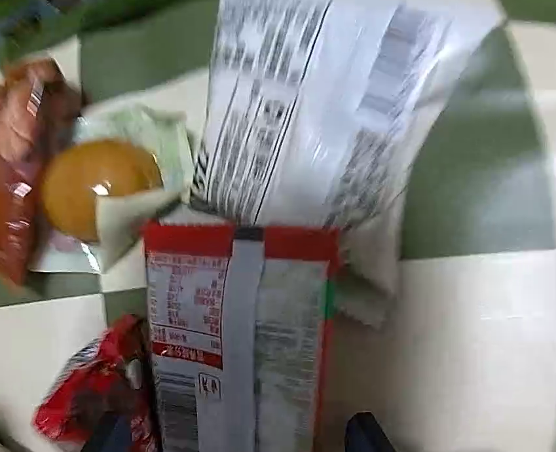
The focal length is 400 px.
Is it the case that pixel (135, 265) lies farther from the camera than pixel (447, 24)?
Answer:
yes
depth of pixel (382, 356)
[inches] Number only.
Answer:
4.7
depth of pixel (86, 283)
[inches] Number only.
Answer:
5.6
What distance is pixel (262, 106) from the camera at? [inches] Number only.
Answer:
4.1
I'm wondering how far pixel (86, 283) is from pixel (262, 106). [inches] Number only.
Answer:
3.8
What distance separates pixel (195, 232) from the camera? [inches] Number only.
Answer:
4.1
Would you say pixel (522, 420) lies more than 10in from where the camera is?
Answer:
no
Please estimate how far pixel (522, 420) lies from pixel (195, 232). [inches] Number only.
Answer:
4.8
